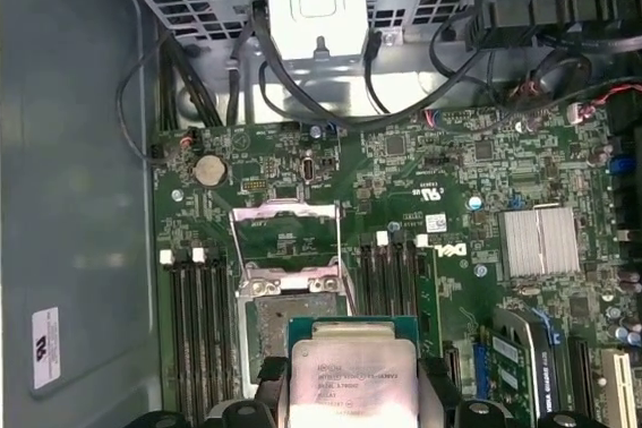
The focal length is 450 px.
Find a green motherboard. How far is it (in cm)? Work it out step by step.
Pixel: (421, 195)
Opposite edges: (159, 266), (618, 264)
Size in pixels = √((618 − 159)² + (266 − 264)²) = 459 px
True size ≈ 29.4 cm
Depth = focal length × true size ÷ size in pixels = 450 × 29.4 ÷ 459 = 28.8 cm
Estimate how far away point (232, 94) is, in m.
0.316
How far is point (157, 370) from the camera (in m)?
0.289
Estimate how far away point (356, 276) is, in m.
0.292
